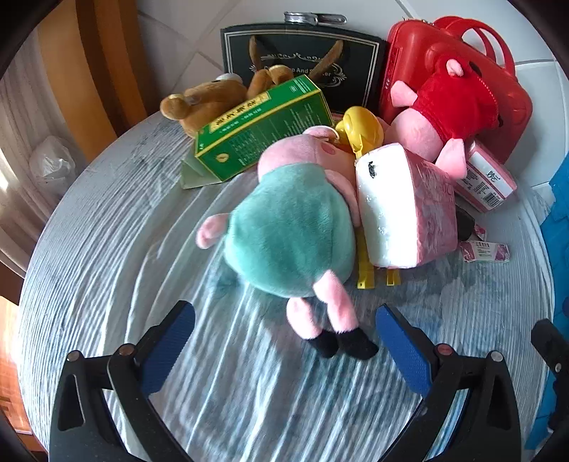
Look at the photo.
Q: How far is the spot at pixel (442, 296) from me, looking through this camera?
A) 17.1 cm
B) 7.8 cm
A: A
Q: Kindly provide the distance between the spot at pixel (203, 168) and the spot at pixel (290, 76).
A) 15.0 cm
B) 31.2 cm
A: A
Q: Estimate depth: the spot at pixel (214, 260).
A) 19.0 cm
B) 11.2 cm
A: A
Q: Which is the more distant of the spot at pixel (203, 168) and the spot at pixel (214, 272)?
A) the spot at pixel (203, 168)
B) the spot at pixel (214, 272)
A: A
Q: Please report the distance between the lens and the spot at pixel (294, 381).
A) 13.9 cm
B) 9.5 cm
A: A
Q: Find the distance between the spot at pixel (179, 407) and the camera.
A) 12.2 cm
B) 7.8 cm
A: A
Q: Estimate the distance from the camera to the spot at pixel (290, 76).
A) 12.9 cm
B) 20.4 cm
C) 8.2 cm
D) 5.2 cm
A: B
